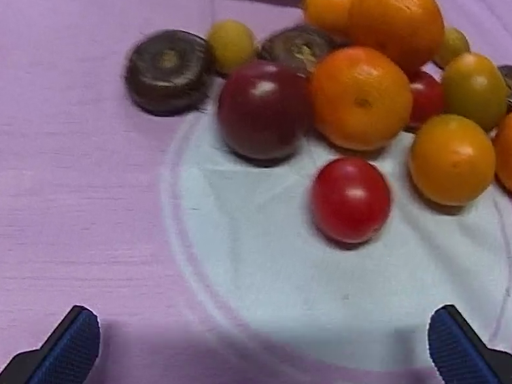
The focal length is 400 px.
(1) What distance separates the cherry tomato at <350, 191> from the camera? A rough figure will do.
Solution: 13 cm
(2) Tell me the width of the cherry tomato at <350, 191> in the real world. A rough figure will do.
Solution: 3 cm
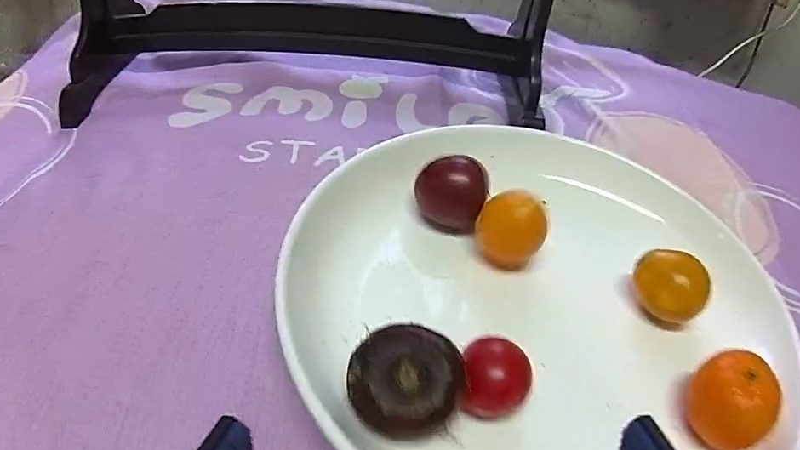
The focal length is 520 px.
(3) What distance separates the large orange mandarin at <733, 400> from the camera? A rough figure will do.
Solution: 19 cm
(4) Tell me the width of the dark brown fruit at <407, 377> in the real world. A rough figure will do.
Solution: 4 cm
